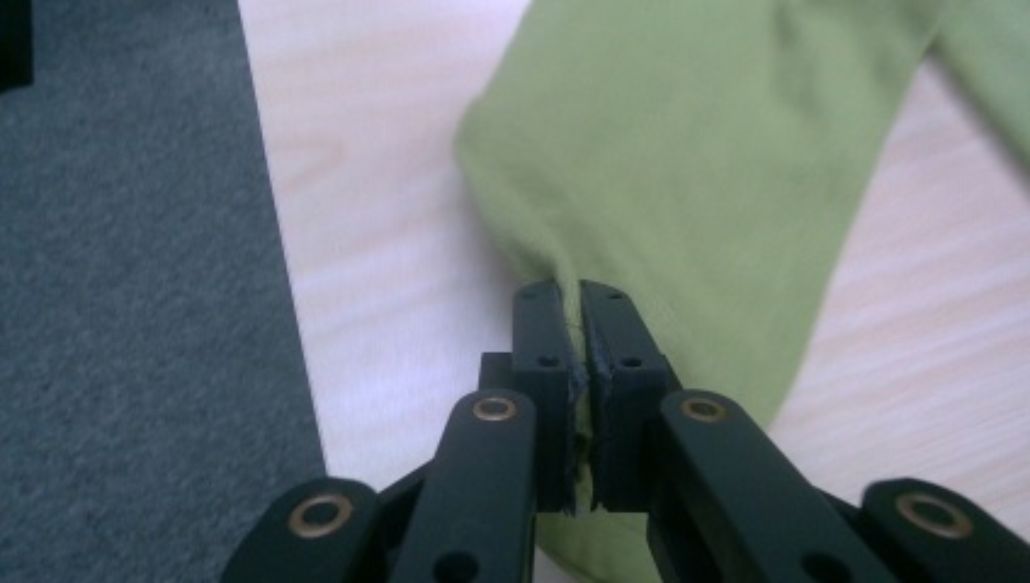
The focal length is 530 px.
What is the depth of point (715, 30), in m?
0.176
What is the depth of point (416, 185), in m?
0.157
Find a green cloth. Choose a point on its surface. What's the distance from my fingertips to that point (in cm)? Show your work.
Where the fingertips would meet: at (563, 321), depth ≈ 11.2 cm
Green cloth: at (676, 125), depth ≈ 16.3 cm
Forward = object depth - fingertip depth = 16.3 - 11.2 = 5.1 cm
Right of the fingertips ≈ 4.0 cm
Down from the fingertips ≈ -5.8 cm
Distance = sqrt(forward^2 + right^2 + down^2) = sqrt(5.1^2 + 4.0^2 + (-5.8)^2) = 8.7 cm
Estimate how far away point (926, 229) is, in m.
0.151
